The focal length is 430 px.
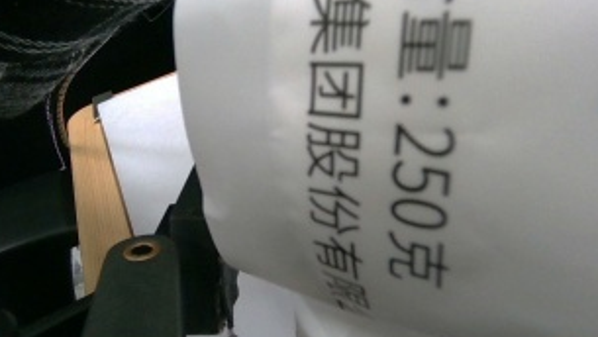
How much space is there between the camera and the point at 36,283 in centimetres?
33.5

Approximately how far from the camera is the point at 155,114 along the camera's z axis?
0.345 m

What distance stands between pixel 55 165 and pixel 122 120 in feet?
0.307

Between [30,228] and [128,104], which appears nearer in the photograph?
[30,228]

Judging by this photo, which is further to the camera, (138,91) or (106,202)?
(138,91)

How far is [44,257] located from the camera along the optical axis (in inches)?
12.60

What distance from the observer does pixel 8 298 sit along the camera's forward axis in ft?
1.100

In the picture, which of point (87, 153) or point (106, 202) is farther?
point (87, 153)

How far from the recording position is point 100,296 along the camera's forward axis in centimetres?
6.7

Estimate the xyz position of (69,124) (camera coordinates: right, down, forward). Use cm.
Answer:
(-22.4, -4.3, 40.1)

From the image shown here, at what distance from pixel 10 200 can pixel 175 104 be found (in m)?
0.161

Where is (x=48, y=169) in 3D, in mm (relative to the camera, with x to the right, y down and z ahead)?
(-235, 1, 385)

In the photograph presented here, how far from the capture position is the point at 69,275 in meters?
0.342

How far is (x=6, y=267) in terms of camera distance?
312mm

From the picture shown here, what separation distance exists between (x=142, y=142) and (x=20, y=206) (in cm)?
11.9

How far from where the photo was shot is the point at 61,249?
0.321 meters

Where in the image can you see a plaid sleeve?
(8, 28)

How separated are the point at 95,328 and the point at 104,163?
0.305 meters
